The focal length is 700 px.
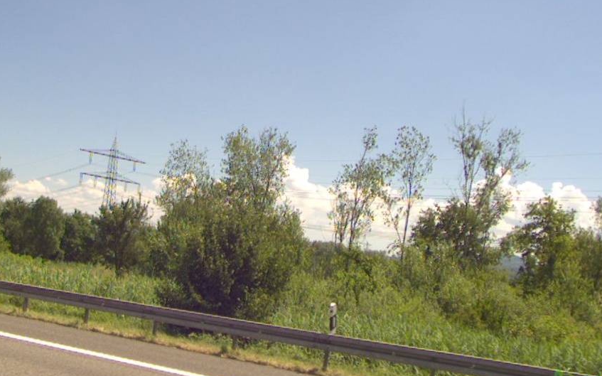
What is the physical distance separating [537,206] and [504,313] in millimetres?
18919

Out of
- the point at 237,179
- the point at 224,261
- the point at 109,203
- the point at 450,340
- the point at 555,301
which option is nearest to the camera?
the point at 224,261

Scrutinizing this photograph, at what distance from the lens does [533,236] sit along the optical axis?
47.2 metres

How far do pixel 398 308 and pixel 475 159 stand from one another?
1276cm

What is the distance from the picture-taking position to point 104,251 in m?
53.0

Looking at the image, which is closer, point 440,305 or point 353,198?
point 440,305

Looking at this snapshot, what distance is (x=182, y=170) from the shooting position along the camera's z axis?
45.1 m

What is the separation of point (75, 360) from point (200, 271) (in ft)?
26.4

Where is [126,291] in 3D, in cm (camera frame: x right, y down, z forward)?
(-629, 354, 2447)

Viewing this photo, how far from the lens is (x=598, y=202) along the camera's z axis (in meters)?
46.4

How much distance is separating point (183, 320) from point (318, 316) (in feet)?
27.6

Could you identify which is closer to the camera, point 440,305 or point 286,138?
point 440,305

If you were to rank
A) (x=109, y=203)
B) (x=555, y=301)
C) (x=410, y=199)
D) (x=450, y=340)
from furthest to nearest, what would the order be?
(x=109, y=203) > (x=410, y=199) > (x=555, y=301) > (x=450, y=340)

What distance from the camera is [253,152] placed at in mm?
48701

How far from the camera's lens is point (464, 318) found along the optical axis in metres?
27.3

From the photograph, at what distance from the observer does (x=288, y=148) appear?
48.6m

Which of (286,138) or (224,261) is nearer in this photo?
(224,261)

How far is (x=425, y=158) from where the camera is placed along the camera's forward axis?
138ft

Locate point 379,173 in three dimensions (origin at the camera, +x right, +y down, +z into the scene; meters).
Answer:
(5.08, -0.84, 49.05)

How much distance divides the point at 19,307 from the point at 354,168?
30.7m

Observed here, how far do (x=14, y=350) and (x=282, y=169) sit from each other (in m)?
38.2

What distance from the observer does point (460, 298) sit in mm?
28796

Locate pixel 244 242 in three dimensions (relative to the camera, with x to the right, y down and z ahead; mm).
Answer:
(-1472, 1309, 17821)
